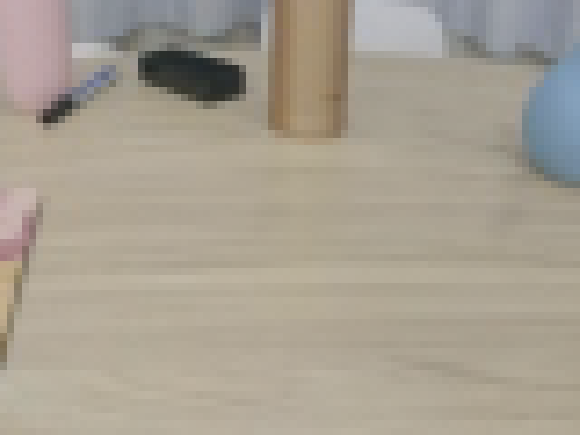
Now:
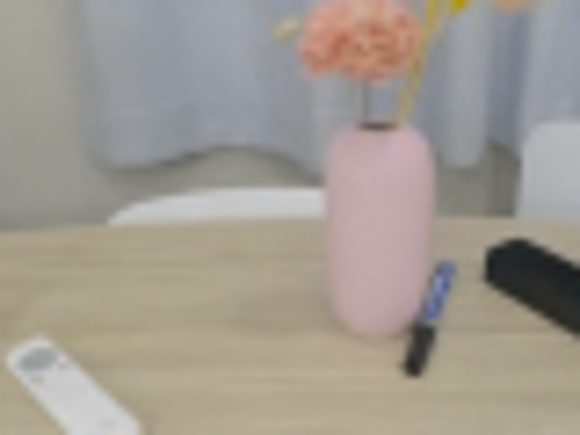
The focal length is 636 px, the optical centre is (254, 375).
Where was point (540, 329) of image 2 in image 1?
[166, 99]
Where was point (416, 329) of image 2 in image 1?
[62, 102]
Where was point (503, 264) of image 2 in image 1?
[158, 65]
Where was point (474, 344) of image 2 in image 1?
[106, 108]
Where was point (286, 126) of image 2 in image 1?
hidden
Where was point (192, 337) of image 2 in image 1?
out of view
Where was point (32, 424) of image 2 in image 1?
out of view
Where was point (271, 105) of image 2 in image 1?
hidden
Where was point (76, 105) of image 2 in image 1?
out of view
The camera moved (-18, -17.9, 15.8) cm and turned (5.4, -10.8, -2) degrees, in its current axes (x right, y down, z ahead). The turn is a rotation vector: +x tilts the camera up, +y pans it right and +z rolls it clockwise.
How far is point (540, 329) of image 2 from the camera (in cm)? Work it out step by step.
Match in image 1: (166, 99)
Lens distortion: too large to triangulate
Depth: about 44.1 cm
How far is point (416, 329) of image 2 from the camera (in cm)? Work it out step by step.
Match in image 1: (62, 102)
Lens distortion: too large to triangulate
Depth: about 42.7 cm
